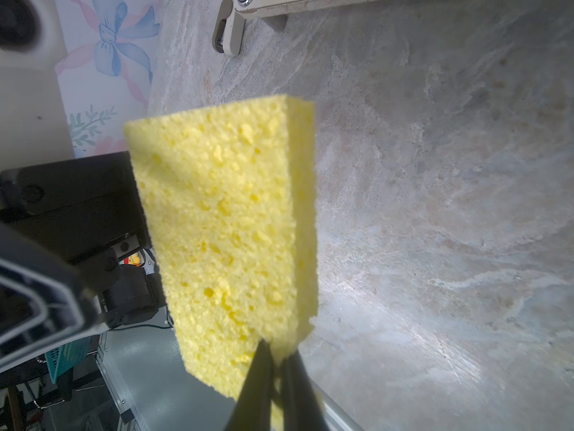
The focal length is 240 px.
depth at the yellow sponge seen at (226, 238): 7.9 cm
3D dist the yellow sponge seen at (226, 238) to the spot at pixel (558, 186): 26.4 cm
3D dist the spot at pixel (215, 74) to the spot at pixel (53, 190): 36.7 cm
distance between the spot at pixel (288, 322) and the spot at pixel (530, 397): 27.2 cm
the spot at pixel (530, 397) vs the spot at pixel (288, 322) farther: the spot at pixel (530, 397)
